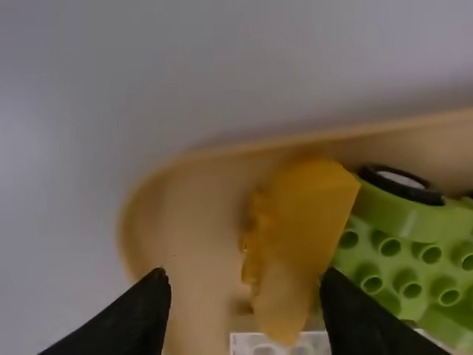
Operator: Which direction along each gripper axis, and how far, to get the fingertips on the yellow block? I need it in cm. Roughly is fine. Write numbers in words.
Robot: two centimetres to the right, two centimetres up and zero centimetres forward
